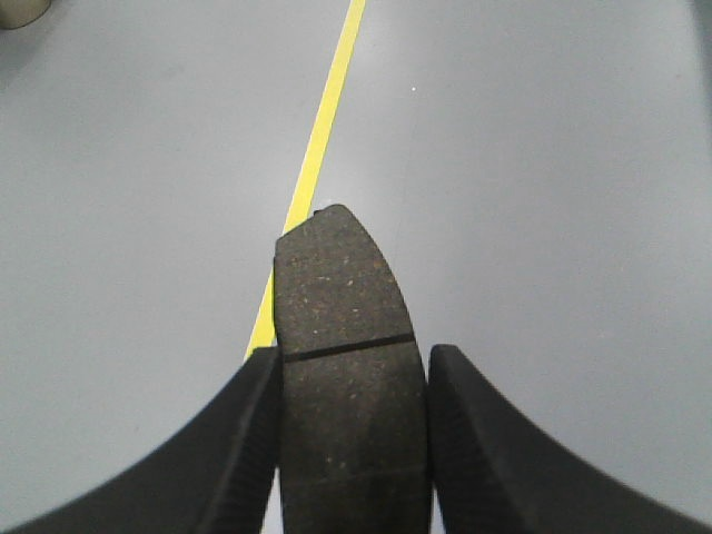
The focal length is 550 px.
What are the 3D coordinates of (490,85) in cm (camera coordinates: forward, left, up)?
(157.9, -37.9, 45.8)

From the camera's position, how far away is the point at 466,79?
161.2 cm

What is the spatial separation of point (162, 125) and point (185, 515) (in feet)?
6.05

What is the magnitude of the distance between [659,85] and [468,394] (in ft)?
5.33

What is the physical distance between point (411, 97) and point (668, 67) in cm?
68.4

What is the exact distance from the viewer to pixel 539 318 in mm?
1162

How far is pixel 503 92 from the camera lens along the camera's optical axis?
1.55m

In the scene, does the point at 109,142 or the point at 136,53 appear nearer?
the point at 109,142

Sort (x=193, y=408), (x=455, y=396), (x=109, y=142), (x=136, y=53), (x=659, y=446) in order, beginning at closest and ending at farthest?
(x=455, y=396) → (x=659, y=446) → (x=193, y=408) → (x=109, y=142) → (x=136, y=53)

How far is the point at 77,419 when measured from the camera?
1.23 metres

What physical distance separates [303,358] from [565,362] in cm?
107.2

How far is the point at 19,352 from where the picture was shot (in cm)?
136.6

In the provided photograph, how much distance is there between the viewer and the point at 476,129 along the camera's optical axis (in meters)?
1.49

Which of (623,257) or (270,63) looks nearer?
(623,257)

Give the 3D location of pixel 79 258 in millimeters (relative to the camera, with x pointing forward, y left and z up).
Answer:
(1501, 748, -35)

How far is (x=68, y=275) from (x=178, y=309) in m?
0.37

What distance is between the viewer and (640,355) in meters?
1.08

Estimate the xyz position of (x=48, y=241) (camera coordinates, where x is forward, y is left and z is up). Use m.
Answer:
(1.559, 0.864, 0.011)

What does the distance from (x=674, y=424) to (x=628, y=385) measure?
0.10 m

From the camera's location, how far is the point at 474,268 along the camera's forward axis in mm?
1257

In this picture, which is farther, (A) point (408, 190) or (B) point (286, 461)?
(A) point (408, 190)

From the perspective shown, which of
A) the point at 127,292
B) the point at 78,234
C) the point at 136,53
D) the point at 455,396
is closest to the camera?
the point at 455,396

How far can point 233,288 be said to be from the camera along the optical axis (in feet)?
4.43
